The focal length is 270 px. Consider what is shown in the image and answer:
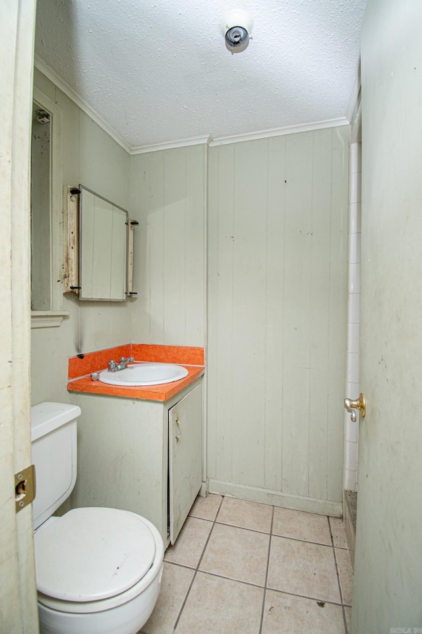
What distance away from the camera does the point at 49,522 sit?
1.05m

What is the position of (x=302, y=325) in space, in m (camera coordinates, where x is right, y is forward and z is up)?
(0.57, 1.71, -0.05)

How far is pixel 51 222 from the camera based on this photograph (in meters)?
1.35

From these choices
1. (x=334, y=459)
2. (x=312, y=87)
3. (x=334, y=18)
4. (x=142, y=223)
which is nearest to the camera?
(x=334, y=18)

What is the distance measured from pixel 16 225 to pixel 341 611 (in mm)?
1771

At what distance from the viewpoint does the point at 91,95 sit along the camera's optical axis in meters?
1.46

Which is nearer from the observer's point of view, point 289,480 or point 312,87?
point 312,87

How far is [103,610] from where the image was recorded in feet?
2.53

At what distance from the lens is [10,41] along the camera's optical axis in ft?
1.42

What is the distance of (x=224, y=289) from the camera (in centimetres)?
185

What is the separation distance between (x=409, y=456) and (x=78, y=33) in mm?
1807

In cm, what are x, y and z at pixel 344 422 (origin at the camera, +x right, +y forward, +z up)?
(80, 163, -63)

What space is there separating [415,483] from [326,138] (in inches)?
72.7

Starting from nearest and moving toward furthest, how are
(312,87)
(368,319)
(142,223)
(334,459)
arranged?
(368,319)
(312,87)
(334,459)
(142,223)

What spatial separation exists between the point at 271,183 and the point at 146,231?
918 mm

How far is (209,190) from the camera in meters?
1.87

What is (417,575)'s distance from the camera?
0.43 meters

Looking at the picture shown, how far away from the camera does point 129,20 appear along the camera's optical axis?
1072mm

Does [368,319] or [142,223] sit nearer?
[368,319]

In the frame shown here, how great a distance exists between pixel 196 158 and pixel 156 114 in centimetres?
35

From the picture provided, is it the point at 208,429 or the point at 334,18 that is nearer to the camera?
the point at 334,18

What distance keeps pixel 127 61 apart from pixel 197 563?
2.42m

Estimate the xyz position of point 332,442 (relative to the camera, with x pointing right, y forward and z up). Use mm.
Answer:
(745, 1670, -767)
